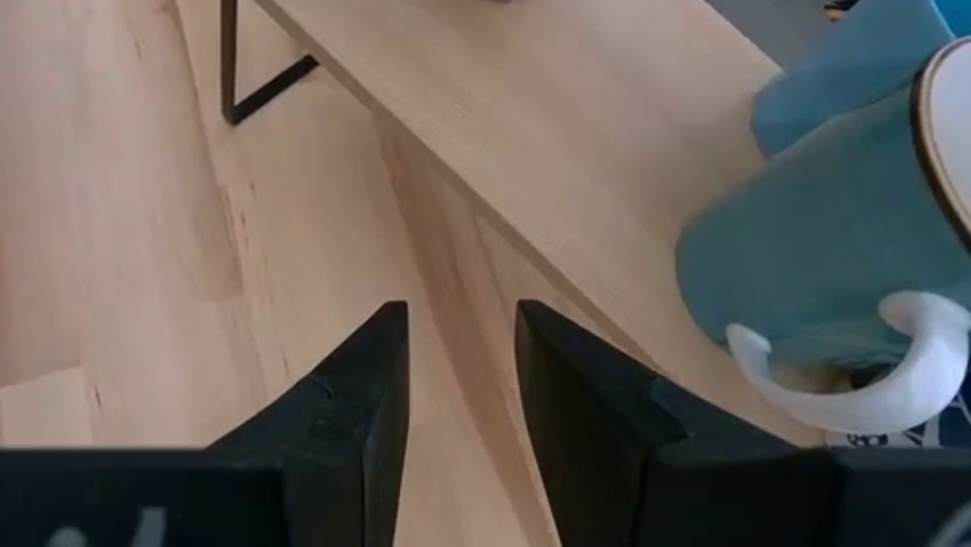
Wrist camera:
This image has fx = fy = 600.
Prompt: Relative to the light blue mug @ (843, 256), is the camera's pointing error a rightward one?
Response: No

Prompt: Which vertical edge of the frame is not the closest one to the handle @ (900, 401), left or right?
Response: Left

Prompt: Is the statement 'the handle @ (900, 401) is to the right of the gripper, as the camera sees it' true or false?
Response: True

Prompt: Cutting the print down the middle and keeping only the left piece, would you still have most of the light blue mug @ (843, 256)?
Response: No

